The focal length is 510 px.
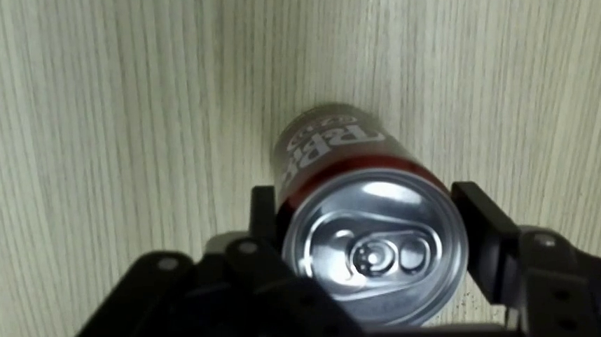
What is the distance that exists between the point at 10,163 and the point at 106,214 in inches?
2.01

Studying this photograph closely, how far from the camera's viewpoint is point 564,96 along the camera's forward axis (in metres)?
0.250

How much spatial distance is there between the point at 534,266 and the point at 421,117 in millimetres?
144

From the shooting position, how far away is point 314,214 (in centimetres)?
15.0

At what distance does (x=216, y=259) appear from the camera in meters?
0.123

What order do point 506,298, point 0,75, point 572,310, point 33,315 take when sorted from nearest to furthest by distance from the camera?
point 572,310 < point 506,298 < point 0,75 < point 33,315

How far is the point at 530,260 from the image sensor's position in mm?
115

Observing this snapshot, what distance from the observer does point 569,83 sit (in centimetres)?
24.8

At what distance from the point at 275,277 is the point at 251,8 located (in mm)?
153

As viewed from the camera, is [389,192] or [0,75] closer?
[389,192]

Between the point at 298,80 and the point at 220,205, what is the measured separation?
0.073 m

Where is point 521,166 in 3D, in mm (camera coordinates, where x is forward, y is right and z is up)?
(258, 108, 1)

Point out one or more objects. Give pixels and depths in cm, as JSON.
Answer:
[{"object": "can", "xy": [336, 142], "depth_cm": 17.5}]

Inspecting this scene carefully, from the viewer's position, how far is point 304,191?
6.02 inches

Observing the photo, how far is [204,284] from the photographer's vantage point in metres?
0.115

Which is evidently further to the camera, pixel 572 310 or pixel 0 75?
pixel 0 75

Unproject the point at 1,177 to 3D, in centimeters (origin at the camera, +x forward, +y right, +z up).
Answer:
(24.1, -14.5, -0.4)

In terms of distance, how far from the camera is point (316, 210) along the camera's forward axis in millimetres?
150
